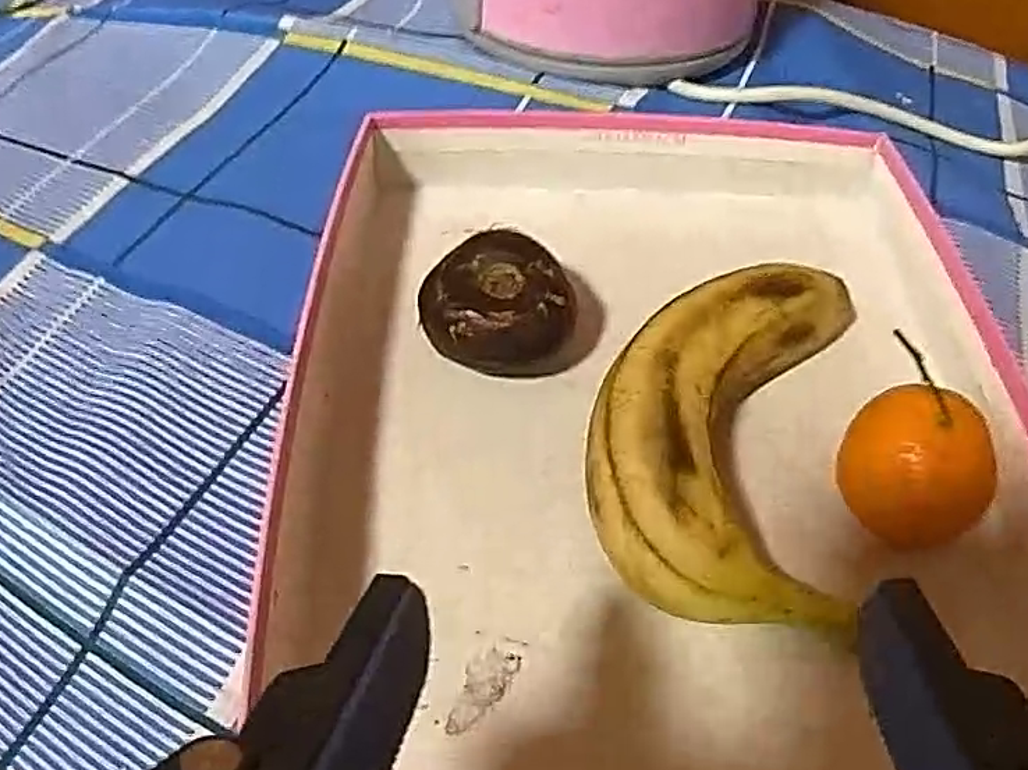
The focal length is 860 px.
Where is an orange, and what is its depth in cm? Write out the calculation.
Location: (913, 460)
Opposite edges: (851, 513), (965, 397)
Apparent size = sqrt((965 - 851)**2 + (513 - 397)**2) = 163 px
Actual size ~ 4.0 cm
Depth = focal length * actual size / apparent size = 860 * 4.0 / 163 = 21.1 cm
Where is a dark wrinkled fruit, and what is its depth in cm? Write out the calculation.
Location: (496, 302)
Opposite edges: (433, 270), (573, 341)
Apparent size = sqrt((573 - 433)**2 + (341 - 270)**2) = 157 px
Actual size ~ 4.3 cm
Depth = focal length * actual size / apparent size = 860 * 4.3 / 157 = 23.6 cm
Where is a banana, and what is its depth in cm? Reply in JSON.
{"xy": [698, 439], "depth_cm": 19.8}
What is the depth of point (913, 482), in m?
0.19
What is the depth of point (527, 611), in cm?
18.8
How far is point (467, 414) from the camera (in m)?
0.23
